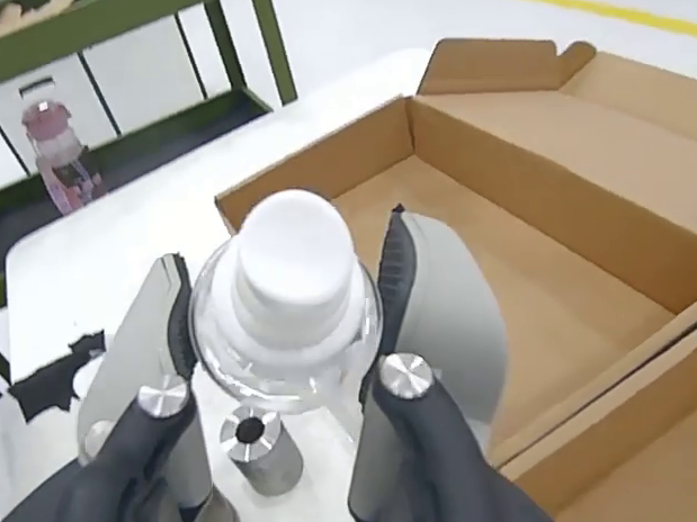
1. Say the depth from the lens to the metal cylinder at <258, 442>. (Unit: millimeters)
Roughly 308 mm from the viewpoint.
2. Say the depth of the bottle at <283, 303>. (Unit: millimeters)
Roughly 90 mm from the viewpoint.
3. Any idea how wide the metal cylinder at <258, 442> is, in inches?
I'd say 1.4 in.
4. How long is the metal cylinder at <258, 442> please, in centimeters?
Best guess, 6.0 cm.
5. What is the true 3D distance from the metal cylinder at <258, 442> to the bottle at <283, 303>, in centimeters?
I get 24.1 cm.
